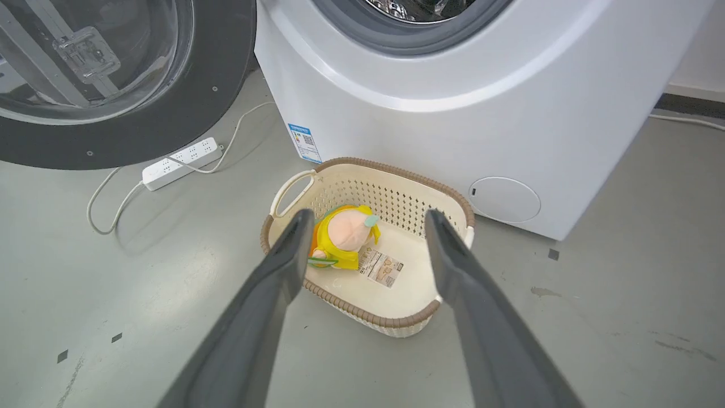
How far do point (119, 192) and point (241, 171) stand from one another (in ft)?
1.362

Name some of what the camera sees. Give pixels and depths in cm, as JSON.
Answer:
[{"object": "grey seal", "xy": [368, 43], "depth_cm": 41.9}, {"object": "metal fitting", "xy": [84, 49], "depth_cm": 33.1}, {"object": "white power strip", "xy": [183, 157], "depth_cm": 86.0}]

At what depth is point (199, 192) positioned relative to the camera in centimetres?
78.1

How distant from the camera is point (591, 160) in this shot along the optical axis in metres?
0.347

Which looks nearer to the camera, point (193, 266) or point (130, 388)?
point (130, 388)

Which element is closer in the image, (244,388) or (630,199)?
(244,388)

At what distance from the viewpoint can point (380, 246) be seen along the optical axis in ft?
1.798

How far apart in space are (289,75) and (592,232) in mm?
645

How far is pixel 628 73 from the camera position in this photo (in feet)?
0.867

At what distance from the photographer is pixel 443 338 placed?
43.9 centimetres

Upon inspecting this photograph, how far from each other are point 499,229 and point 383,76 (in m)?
0.361

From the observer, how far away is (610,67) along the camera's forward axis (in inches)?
10.61

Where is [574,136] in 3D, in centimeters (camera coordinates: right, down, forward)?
(26.4, -7.9, 33.7)

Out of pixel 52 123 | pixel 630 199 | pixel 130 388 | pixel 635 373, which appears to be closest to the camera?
pixel 52 123

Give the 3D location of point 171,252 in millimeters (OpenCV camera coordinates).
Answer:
(-451, 124, 654)

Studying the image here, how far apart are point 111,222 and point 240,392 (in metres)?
0.980

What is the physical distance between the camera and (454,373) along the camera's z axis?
1.332 feet

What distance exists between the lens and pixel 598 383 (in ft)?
1.201
